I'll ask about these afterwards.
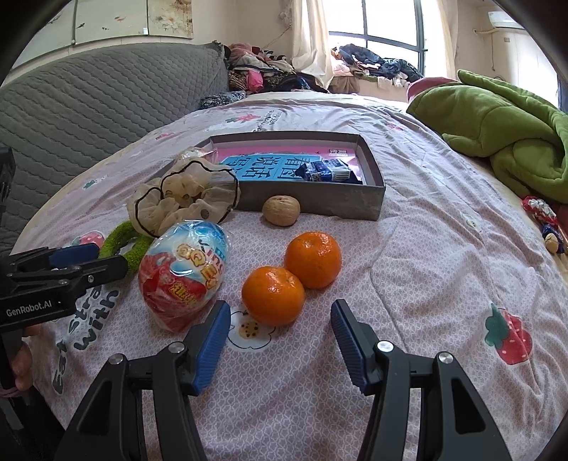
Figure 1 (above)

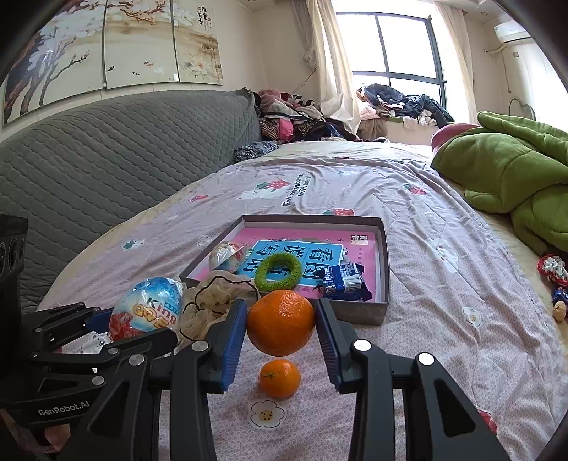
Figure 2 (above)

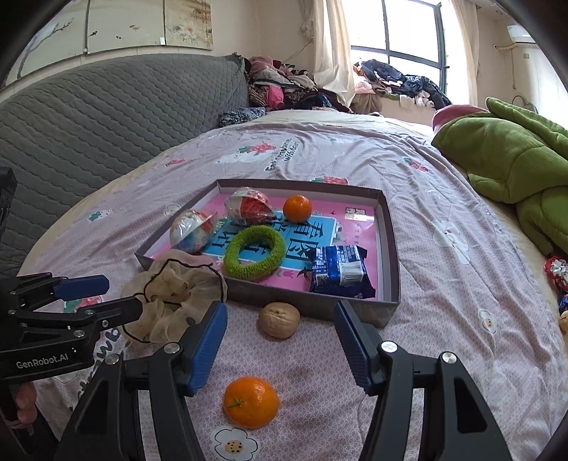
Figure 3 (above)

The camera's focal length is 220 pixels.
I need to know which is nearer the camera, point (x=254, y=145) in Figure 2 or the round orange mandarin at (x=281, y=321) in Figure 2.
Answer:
the round orange mandarin at (x=281, y=321) in Figure 2
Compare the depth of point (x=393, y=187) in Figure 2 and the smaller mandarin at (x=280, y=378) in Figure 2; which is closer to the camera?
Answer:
the smaller mandarin at (x=280, y=378) in Figure 2
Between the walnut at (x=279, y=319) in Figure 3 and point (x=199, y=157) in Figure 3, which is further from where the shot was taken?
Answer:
point (x=199, y=157) in Figure 3
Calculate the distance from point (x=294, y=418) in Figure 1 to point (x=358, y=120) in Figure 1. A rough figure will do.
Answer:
26 inches
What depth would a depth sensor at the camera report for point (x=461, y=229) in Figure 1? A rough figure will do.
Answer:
7 inches
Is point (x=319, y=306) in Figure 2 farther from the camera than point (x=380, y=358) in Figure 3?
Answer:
yes
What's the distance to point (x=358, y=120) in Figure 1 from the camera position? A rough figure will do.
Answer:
20 inches
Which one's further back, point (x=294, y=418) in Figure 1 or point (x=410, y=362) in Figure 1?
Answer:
point (x=294, y=418) in Figure 1
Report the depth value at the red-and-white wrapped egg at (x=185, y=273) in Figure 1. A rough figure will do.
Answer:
4 inches
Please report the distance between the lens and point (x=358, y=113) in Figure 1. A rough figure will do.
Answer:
23 inches
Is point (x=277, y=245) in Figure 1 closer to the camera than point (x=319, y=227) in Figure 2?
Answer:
yes
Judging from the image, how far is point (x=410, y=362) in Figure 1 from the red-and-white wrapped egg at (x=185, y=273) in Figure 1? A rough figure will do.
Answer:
5 inches
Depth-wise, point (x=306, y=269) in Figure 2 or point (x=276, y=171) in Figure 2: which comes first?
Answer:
point (x=306, y=269) in Figure 2
